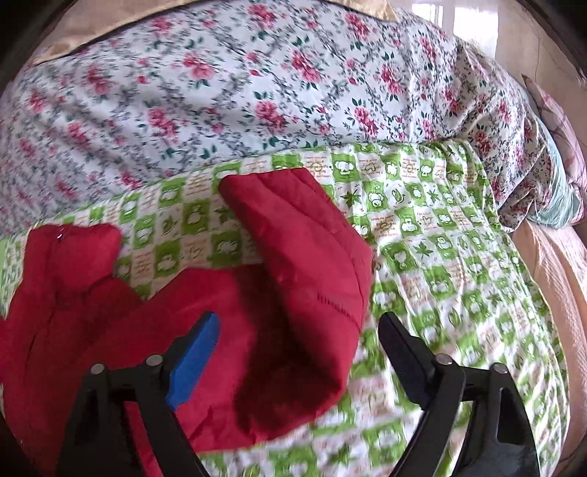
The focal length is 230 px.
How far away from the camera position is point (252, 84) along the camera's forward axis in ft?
0.749

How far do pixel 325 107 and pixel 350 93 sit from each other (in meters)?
0.051

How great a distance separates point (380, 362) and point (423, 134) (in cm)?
38.3

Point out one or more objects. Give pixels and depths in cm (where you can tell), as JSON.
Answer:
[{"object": "sheet", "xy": [440, 257], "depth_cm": 24.6}, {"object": "peach blanket", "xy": [558, 294]}, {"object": "pillow", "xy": [561, 147]}, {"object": "bunched floral quilt", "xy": [257, 81], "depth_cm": 22.8}]

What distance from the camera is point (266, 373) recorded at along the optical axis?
13.8 centimetres

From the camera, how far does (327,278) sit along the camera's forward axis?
0.510 ft

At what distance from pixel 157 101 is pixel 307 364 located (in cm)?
32.9

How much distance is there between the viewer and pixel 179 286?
5.87 inches

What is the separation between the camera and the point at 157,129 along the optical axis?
22.8 centimetres

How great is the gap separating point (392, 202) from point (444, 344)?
7.67 inches

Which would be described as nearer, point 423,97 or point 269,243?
point 269,243

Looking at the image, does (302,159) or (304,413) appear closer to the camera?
(304,413)

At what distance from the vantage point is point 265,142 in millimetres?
291

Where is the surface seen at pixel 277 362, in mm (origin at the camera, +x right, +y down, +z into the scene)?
(-14, 77, 142)

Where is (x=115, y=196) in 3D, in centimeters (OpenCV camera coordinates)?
(-30.2, -9.1, 27.5)

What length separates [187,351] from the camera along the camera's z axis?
7.5cm

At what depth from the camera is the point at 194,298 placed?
0.142 metres

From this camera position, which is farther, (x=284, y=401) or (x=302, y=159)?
(x=302, y=159)
